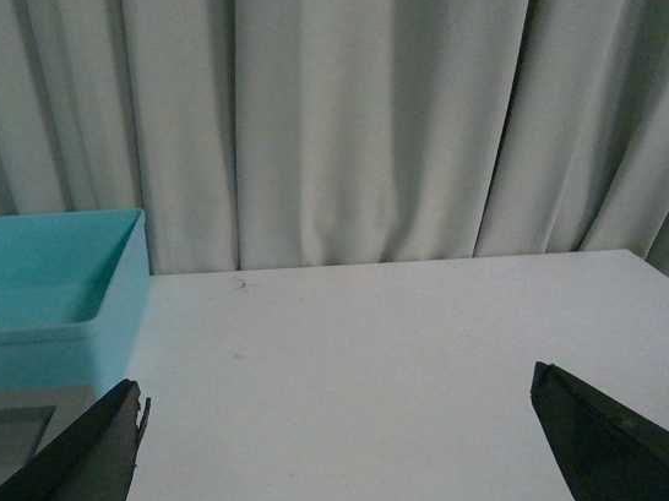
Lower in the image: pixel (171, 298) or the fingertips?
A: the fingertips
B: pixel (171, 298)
A
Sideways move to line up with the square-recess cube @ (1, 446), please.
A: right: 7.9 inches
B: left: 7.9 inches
B
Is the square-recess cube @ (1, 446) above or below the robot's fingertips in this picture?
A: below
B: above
A
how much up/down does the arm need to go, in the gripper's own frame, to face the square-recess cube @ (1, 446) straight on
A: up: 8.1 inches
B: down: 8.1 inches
B
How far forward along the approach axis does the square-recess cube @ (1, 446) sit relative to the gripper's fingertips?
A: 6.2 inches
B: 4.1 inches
A
